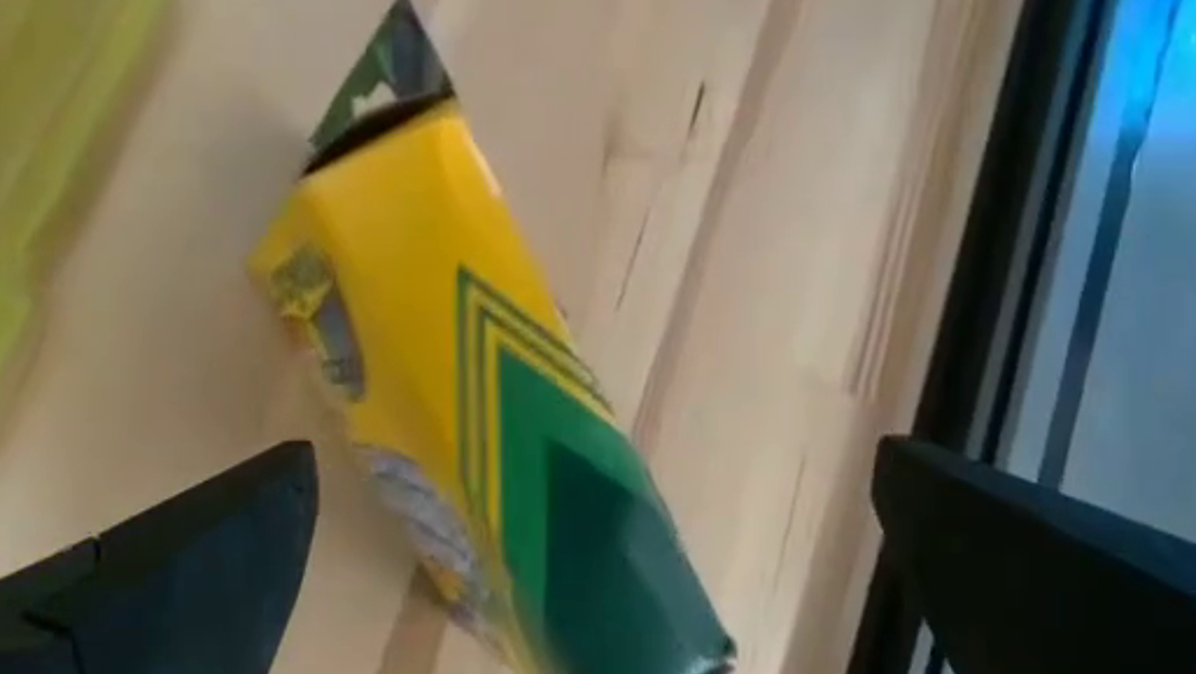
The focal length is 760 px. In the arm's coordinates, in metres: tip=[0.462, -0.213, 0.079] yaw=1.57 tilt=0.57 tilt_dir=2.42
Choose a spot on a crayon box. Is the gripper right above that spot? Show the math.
Crayon box: at (474, 444)
Going straight down, the gripper lands at: (589, 464)
Gap right in the picture ≈ -0.018 m
Gap up in the picture ≈ 0.003 m
Picture right, in the arm's axes = (cos(yaw), sin(yaw)) = (cos(1.57), sin(1.57)) = (0.001, 1.000)
Picture up, in the arm's axes = (-sin(yaw), cos(yaw)) = (-1.000, 0.001)
Move = gap right × picture right + gap up × picture up = -0.018 × (0.001, 1.000) + 0.003 × (-1.000, 0.001) = (-0.003, -0.018) m
Target = tip + move = (0.462, -0.213) + (-0.003, -0.018) = (0.459, -0.231) m
Distance to move = √((-0.003)² + (-0.018)²) = 0.018 m
Lined up (within 0.02 m)? 0.018 < 0.02, so yes
